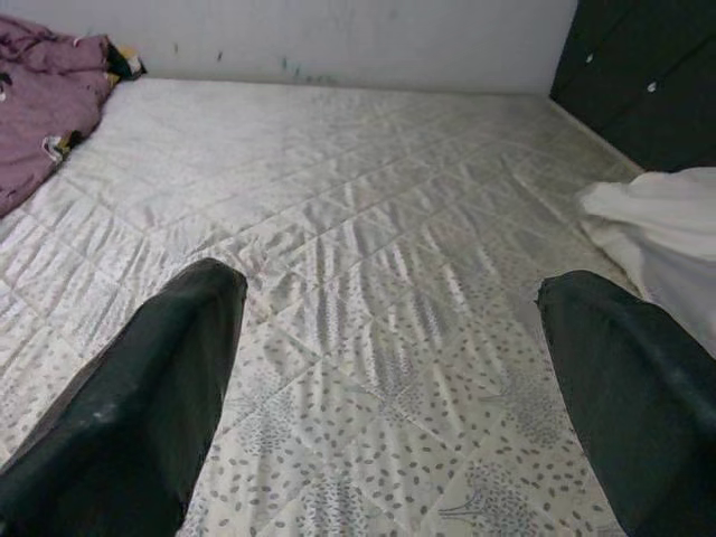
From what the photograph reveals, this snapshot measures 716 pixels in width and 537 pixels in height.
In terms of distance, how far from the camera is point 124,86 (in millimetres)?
1238

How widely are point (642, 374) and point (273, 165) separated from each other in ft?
3.049

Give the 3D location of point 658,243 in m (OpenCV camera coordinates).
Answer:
(0.439, -0.030, 0.664)

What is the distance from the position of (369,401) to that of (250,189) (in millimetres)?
505

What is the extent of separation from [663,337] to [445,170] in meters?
0.960

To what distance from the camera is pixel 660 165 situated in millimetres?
1024

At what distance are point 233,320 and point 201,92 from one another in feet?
4.337

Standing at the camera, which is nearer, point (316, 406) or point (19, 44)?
point (316, 406)

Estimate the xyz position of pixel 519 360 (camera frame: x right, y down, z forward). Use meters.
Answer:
(0.206, 0.123, 0.578)

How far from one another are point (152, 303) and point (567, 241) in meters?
0.848

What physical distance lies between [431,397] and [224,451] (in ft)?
0.754

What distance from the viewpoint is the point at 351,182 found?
910mm

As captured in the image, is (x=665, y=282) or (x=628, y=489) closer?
(x=628, y=489)

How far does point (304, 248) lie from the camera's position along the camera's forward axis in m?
0.727

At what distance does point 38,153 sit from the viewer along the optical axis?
0.865m

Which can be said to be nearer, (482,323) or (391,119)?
(482,323)

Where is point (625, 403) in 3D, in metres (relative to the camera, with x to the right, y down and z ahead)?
(0.043, 0.023, 0.074)

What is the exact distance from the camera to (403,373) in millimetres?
546

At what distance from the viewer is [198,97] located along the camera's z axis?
1.216m

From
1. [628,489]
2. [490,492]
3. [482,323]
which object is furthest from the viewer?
[482,323]

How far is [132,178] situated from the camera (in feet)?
2.833

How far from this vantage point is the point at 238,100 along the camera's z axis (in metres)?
1.224

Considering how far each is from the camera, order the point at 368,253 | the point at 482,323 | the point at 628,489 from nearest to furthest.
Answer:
the point at 628,489
the point at 482,323
the point at 368,253
